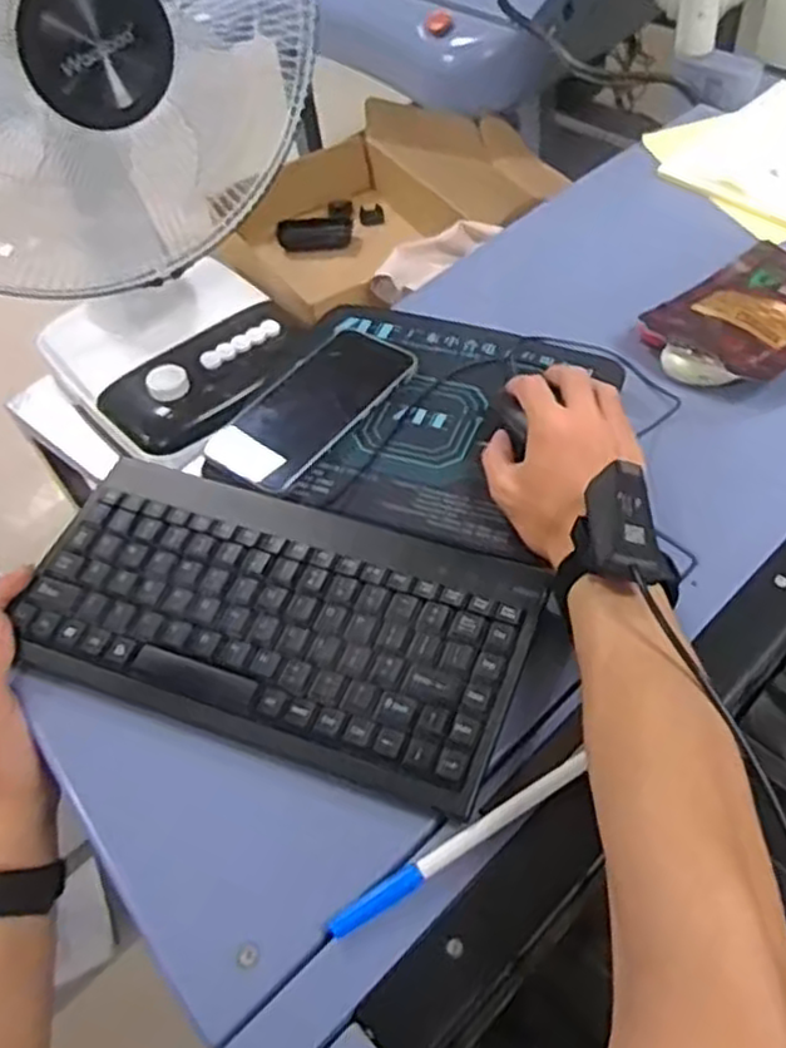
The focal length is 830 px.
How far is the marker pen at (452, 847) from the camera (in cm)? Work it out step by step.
Opposite edges: (328, 934), (587, 755)
Real size parallel to the image plane ≈ 15.4 cm
Apparent size = √((587 − 328)² + (934 − 755)²) = 315 px
Distance from the camera = focal length × real size / apparent size = 830 × 15.4 / 315 = 40.6 cm
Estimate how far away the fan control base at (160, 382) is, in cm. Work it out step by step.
Opposite edges: (236, 272), (96, 428)
Real size parallel to the image plane ≈ 25.3 cm
Apparent size = √((236 − 96)² + (428 − 272)²) = 210 px
Distance from the camera = focal length × real size / apparent size = 830 × 25.3 / 210 = 100.0 cm
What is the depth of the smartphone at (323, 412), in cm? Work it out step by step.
Opposite edges: (233, 478), (382, 340)
Real size parallel to the image plane ≈ 14.6 cm
Apparent size = √((382 − 233)² + (478 − 340)²) = 203 px
Distance from the camera = focal length × real size / apparent size = 830 × 14.6 / 203 = 59.7 cm
